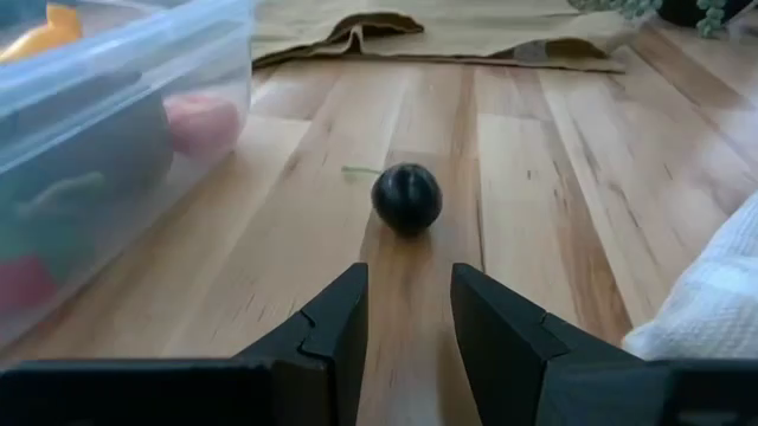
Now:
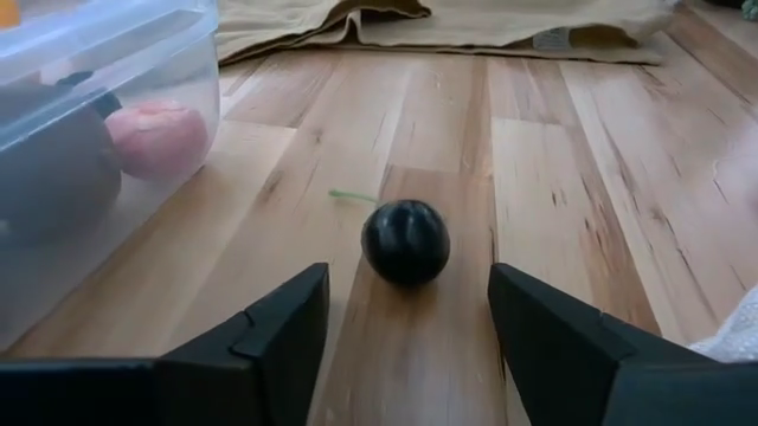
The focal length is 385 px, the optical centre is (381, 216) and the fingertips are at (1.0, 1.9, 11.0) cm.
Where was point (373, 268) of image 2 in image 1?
[381, 217]
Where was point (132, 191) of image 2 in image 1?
[180, 164]
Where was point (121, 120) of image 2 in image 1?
[172, 107]
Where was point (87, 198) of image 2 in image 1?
[149, 165]
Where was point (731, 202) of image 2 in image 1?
[675, 179]
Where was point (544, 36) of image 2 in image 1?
[523, 48]
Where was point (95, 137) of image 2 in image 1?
[158, 117]
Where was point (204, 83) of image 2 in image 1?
[239, 78]
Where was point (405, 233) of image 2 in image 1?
[407, 190]
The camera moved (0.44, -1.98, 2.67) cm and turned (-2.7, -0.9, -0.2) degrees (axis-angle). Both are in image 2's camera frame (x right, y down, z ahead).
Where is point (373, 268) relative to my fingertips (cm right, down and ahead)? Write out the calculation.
Same point in image 1: (381, 217)
Lens distortion: small
With the camera's turn undone = (381, 217) rotated by (2.7, 0.9, 0.2) degrees = (387, 199)
Disparity in y = 199 − 268 = -69 px
Pixels from centre = 199 − 216 = -17 px
Depth = (focal length × move down − pixels from centre × move ahead) / disparity = (385 × (-1.98) − (-17) × 2.67) / (-69) = (-762.3 − (-45.39)) / (-69) = -716.91 / (-69) = 10.4 cm
Right of the camera = (x − centre x) × depth / focal length = (373 − 381) × 10.4 / 385 = -0.2 cm
Down from the camera = (y − centre y) × depth / focal length = (268 − 216) × 10.4 / 385 = 1.4 cm
From the fingertips = (right, down, depth) − fingertips = (-0.2, 1.4, 10.4) − (1.0, 1.9, 11.0) = (-1.2, -0.5, -0.6) cm
If I closed now, would that point be between the fingertips? yes
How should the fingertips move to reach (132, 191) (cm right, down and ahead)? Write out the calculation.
Same point in image 1: (180, 164)
Lens distortion: small
With the camera's turn undone = (180, 164) rotated by (2.7, 0.9, 0.2) degrees = (186, 145)
Disparity in x = 186 − 132 = 54 px
Pixels from centre = 186 − 381 = -195 px
Depth = (focal length × move right − pixels from centre × move ahead) / disparity = (385 × 0.44 − (-195) × 2.67) / 54 = (169.4 − (-520.65)) / 54 = 690.05 / 54 = 12.8 cm
Right of the camera = (x − centre x) × depth / focal length = (132 − 381) × 12.8 / 385 = -8.3 cm
Down from the camera = (y − centre y) × depth / focal length = (191 − 216) × 12.8 / 385 = -0.8 cm
From the fingertips = (right, down, depth) − fingertips = (-8.3, -0.8, 12.8) − (1.0, 1.9, 11.0) = (-9.3, -2.7, 1.8) cm
If I closed now, would that point be between the fingertips? no
